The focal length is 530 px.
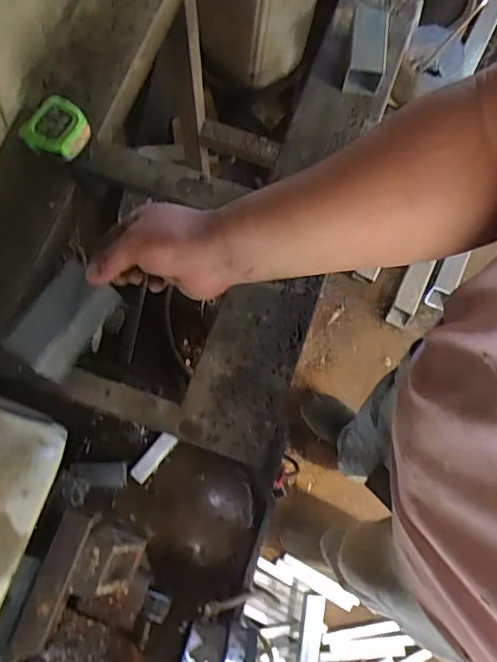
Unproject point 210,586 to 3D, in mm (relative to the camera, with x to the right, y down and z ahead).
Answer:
(-47, 320, 663)

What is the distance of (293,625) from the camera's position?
119.4 cm

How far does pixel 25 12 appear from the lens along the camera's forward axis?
4.238 feet

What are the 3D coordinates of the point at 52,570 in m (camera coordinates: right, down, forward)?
(-0.163, 0.199, 0.438)

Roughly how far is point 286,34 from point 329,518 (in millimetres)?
1205

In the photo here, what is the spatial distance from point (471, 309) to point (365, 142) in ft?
0.459

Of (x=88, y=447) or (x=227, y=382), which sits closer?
(x=227, y=382)

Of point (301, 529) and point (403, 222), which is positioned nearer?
point (403, 222)

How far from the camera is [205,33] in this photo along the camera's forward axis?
1256 millimetres

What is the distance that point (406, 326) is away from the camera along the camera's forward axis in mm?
1382

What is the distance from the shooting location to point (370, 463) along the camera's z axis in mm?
1097

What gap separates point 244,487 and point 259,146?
745 millimetres

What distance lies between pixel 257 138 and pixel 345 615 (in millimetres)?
1087

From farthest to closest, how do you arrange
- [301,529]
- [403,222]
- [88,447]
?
[301,529]
[88,447]
[403,222]

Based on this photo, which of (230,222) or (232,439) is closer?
(230,222)

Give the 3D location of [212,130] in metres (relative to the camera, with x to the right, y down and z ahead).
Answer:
(-0.078, -0.433, 1.142)

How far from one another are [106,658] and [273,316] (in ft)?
1.160

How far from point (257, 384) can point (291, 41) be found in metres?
1.146

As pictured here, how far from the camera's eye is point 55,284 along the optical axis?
489 millimetres

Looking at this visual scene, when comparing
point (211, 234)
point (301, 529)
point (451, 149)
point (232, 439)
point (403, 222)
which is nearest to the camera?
point (451, 149)

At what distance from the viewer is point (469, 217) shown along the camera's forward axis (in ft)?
1.221

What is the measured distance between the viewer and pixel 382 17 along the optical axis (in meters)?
0.598

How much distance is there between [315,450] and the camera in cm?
130.5
